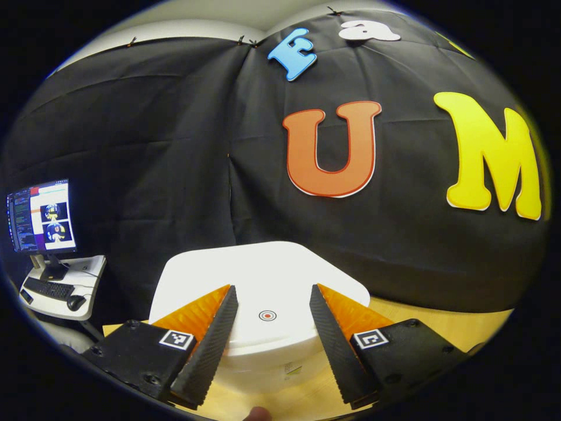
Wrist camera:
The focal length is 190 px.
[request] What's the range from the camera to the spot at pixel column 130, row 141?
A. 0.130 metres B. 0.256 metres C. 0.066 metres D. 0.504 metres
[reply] D.
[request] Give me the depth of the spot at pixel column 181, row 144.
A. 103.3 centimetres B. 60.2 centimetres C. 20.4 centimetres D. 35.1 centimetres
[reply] B.
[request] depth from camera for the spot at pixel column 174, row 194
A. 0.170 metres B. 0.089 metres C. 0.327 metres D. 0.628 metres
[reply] D.
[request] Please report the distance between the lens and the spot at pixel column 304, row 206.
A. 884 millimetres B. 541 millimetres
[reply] B.
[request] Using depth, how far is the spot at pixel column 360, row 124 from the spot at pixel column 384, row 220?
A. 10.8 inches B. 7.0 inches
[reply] A.
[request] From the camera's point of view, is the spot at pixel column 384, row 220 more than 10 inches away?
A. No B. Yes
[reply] B.
